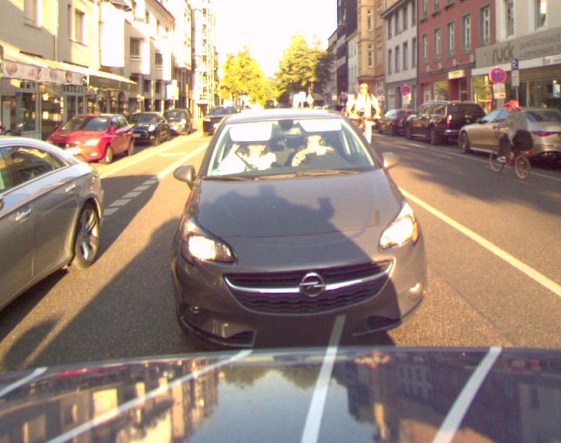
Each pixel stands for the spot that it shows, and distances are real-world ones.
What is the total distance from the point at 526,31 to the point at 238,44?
51.0 meters

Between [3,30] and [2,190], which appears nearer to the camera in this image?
[2,190]

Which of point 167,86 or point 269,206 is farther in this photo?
point 167,86

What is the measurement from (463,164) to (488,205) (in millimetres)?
5512

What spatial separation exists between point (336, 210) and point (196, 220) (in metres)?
0.91

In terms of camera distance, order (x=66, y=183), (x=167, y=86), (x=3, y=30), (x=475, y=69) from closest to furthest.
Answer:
1. (x=66, y=183)
2. (x=3, y=30)
3. (x=475, y=69)
4. (x=167, y=86)

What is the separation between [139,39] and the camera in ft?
110

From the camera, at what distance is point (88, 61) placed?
2533cm

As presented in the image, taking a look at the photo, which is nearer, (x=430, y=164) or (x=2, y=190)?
(x=2, y=190)

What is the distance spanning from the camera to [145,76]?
120ft

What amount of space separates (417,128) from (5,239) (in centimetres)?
1874

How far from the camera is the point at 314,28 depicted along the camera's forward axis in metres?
54.1

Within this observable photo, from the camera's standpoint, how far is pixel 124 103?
32.7 meters

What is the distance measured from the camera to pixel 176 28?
48.0 metres

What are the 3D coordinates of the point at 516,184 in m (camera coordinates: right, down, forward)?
(4.81, -0.72, 9.48)

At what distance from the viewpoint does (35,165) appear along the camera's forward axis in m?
4.53

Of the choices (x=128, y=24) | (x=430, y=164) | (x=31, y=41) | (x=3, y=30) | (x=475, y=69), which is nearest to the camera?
(x=430, y=164)

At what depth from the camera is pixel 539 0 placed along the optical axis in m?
17.1

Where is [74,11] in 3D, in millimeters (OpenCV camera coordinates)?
(-9923, -10090, 22918)

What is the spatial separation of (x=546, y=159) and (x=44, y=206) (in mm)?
10209

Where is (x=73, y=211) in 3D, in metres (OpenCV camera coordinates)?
(-1.90, -0.13, 4.86)

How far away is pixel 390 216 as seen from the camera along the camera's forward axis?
3.28 metres

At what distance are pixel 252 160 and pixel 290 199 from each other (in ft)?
4.46
